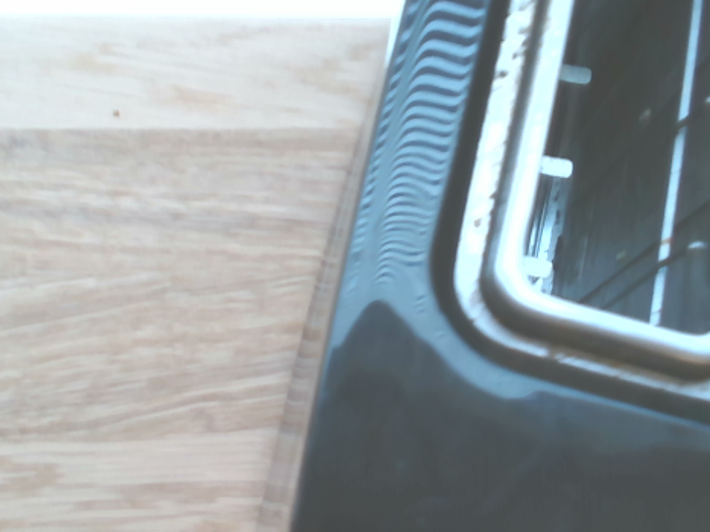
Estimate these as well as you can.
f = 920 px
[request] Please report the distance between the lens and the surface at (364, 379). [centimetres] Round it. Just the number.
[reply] 13
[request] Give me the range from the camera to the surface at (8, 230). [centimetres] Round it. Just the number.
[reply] 28
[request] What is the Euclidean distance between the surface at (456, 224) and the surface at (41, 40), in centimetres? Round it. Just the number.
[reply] 22
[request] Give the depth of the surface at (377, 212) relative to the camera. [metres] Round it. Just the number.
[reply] 0.13
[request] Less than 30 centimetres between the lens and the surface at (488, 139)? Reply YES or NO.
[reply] YES
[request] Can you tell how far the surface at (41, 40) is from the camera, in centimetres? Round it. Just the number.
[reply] 31
